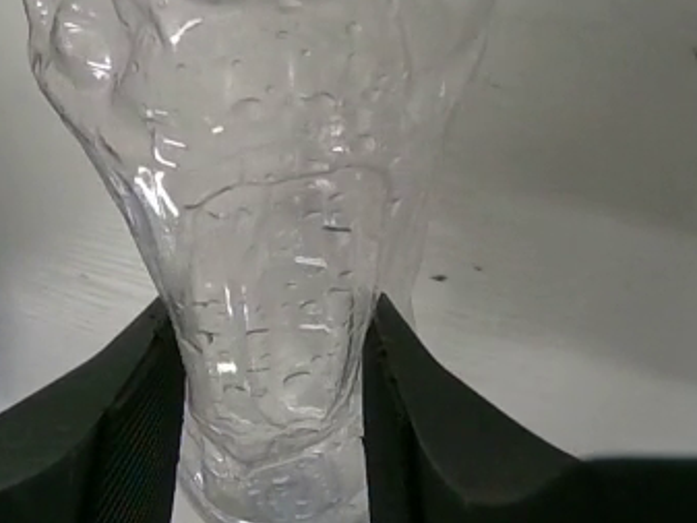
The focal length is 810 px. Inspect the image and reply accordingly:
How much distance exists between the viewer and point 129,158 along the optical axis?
127mm

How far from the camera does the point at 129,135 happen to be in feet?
0.414

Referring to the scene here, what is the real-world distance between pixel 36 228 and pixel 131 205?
17.6 cm

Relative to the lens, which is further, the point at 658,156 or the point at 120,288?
the point at 120,288

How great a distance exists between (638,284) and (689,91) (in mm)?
57

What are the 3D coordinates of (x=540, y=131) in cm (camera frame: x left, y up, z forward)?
(-4.5, 3.1, 19.2)

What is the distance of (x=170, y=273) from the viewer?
0.431ft

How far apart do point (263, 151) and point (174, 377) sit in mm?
38

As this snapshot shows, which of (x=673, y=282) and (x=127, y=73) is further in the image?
(x=673, y=282)

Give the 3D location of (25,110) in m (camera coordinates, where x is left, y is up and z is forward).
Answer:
(0.102, 0.048, 0.250)

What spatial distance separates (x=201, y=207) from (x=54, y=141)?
14.9cm

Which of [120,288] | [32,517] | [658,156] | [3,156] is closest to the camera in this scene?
[32,517]

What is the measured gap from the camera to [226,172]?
12.7cm

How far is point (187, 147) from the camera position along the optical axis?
12.6cm

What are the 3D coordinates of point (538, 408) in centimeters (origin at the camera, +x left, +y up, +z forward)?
(-5.9, -4.5, 25.8)

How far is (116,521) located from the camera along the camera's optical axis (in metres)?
0.091

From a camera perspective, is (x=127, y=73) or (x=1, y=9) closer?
(x=127, y=73)

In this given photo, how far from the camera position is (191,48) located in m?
0.123

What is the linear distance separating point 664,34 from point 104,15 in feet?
0.370

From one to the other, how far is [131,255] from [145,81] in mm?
163

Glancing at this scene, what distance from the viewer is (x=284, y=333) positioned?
5.49 inches

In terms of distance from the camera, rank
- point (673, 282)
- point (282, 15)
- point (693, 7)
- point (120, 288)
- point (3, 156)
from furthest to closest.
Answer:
point (120, 288)
point (3, 156)
point (673, 282)
point (693, 7)
point (282, 15)

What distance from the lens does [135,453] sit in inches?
3.90
